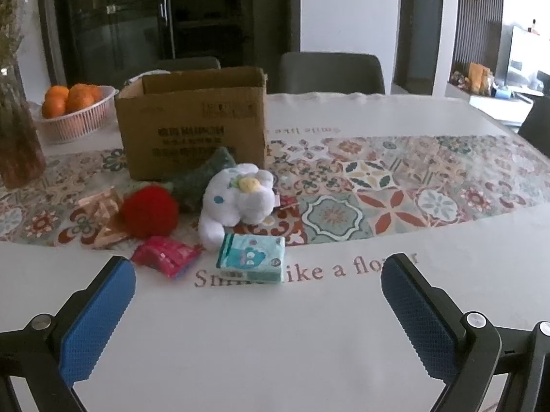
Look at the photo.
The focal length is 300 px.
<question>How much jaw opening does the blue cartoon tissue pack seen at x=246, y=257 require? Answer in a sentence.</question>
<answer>The real-world width of the blue cartoon tissue pack seen at x=246, y=257 is close to 71 mm.</answer>
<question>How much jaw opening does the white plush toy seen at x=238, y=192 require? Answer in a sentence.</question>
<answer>The real-world width of the white plush toy seen at x=238, y=192 is close to 74 mm.</answer>
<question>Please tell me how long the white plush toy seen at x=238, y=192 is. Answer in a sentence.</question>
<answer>The true length of the white plush toy seen at x=238, y=192, not its pixel size, is 109 mm.</answer>
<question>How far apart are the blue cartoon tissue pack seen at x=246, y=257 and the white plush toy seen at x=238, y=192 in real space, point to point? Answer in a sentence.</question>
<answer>A straight line from the blue cartoon tissue pack seen at x=246, y=257 to the white plush toy seen at x=238, y=192 would be 87 mm long.</answer>
